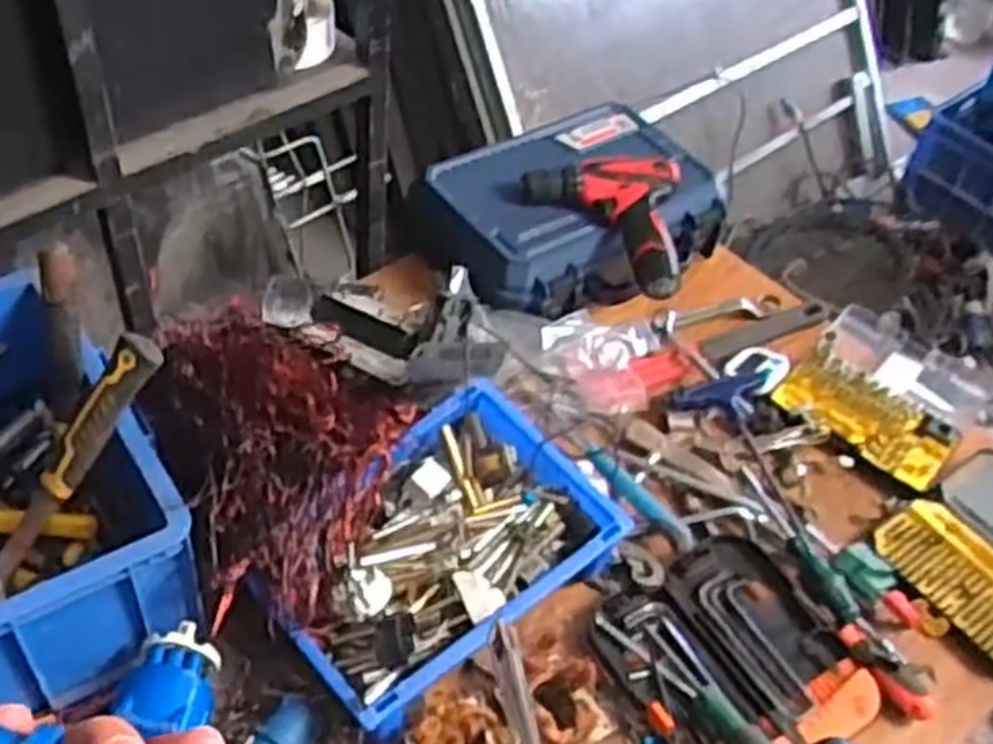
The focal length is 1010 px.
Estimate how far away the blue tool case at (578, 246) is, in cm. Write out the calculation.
Edge pixels: (444, 264), (709, 169)
Actual size ≈ 34.9 cm
Size in pixels = √((709 − 444)² + (264 − 169)²) = 282 px
Depth = focal length × actual size ÷ size in pixels = 1010 × 34.9 ÷ 282 = 125.0 cm
